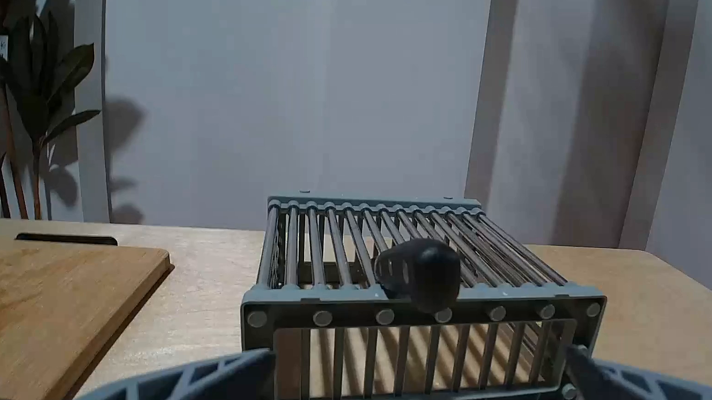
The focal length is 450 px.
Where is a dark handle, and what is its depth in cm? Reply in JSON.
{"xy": [419, 270], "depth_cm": 17.0}
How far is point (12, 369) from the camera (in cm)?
23.8
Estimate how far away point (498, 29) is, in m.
1.61
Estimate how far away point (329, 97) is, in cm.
142.2
